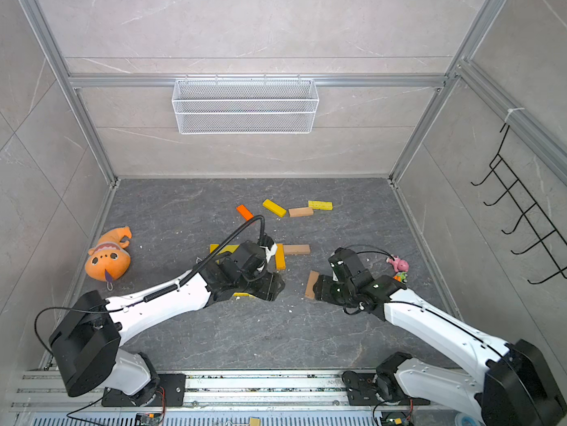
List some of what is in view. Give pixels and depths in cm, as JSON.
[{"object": "yellow block", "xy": [274, 208], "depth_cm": 112.0}, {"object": "white wire mesh basket", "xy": [276, 112], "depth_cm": 95.2}, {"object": "tan block", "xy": [295, 212], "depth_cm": 111.3}, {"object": "yellow-green block", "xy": [314, 204], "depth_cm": 112.8}, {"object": "black wire hook rack", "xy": [531, 211], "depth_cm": 69.9}]
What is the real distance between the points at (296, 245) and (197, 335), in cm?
43.4
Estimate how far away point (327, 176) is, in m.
1.26
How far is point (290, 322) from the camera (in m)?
0.86
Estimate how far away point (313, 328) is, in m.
0.85
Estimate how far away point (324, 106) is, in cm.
101.7
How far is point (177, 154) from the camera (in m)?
1.17
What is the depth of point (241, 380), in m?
0.78
